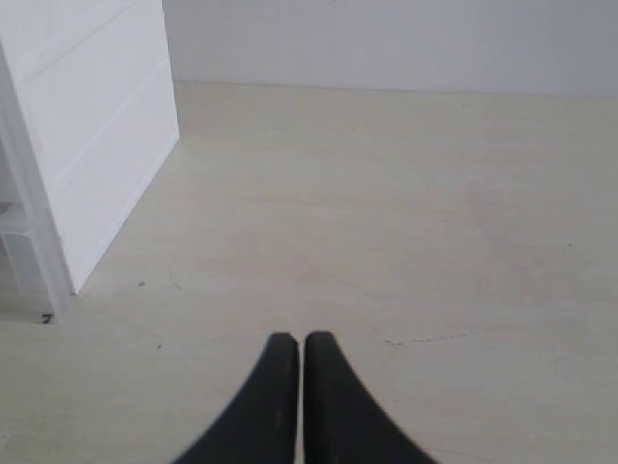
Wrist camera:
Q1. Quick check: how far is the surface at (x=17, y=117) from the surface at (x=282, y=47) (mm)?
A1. About 401 mm, straight-line.

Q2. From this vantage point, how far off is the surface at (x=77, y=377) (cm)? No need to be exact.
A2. That's 31 cm.

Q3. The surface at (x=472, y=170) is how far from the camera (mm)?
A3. Maybe 514 mm.

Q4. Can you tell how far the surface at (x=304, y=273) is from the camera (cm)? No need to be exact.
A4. 39 cm from the camera.

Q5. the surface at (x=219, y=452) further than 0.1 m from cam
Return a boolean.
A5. False

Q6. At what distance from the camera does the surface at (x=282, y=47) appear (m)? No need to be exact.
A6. 0.64 m or so.

